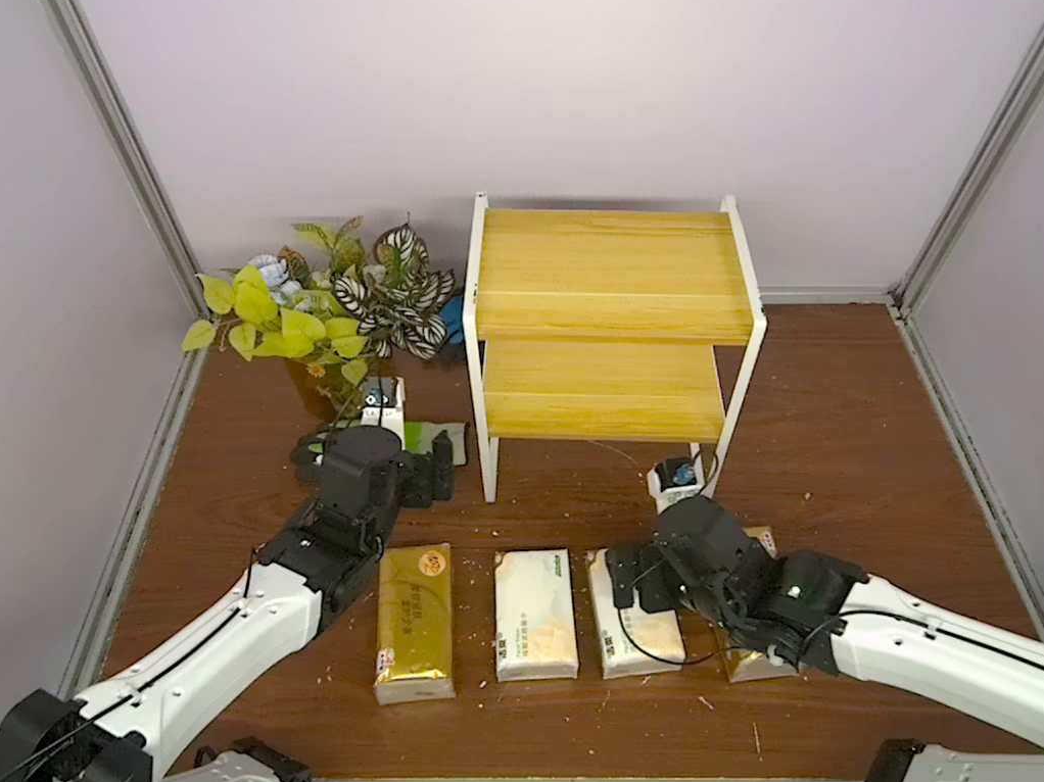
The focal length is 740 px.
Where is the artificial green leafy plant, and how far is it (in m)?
(335, 296), 0.849 m
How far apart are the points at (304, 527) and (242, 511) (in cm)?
37.6
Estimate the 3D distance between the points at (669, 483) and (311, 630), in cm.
35.7
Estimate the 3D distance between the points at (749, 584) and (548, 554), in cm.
32.1
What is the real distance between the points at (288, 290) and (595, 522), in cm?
50.0
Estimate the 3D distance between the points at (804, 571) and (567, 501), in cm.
43.5
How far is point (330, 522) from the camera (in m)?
0.648
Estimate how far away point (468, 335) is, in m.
0.737
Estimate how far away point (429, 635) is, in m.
0.810
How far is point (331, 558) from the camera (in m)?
0.620
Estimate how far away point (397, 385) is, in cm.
75.4
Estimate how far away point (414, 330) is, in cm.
90.0
